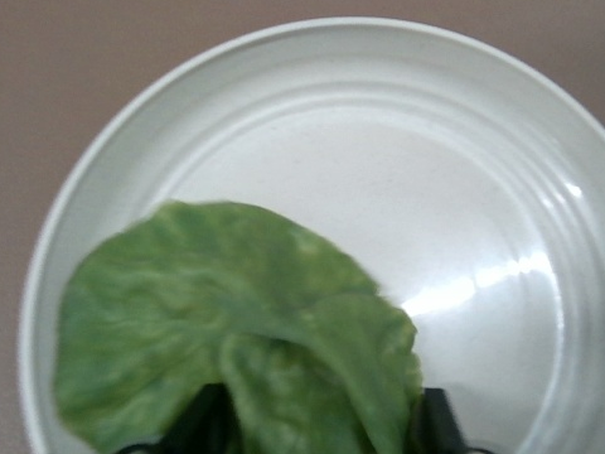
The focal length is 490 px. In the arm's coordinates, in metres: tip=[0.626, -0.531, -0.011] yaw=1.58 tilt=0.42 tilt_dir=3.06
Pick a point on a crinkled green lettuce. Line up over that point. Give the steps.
Crinkled green lettuce: at (227, 293)
Going straight down, the gripper lands at: (324, 423)
Error right in the image ≈ -0.028 m
Error up in the image ≈ 0.037 m
Image right, in the arm's axes = (cos(yaw), sin(yaw)) = (cos(1.58), sin(1.58)) = (-0.009, 1.000)
Image up, in the arm's axes = (-sin(yaw), cos(yaw)) = (-1.000, -0.009)
Move = error right × image right + error up × image up = -0.028 × (-0.009, 1.000) + 0.037 × (-1.000, -0.009) = (-0.037, -0.028) m
Goal = tip + move = (0.626, -0.531) + (-0.037, -0.028) = (0.589, -0.559) m
Distance to move = √((-0.037)² + (-0.028)²) = 0.046 m
Lined up to begin with (within 0.02 m)? 0.046 ≥ 0.02, so no
